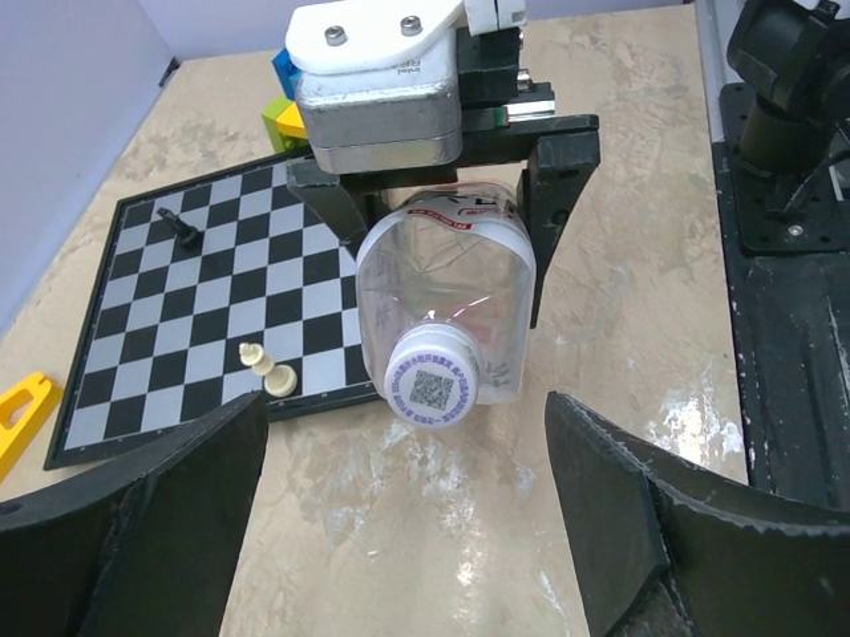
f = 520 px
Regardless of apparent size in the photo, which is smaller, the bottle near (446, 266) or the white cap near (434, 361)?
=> The white cap
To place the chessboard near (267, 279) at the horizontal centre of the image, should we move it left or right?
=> Right
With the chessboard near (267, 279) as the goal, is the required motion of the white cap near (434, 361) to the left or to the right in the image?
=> Left
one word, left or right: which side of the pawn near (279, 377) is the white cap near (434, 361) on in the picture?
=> Right
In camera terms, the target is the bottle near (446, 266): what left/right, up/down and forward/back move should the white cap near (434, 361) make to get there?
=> Right by 0.2 inches, then up by 1.3 inches, then forward by 1.6 inches
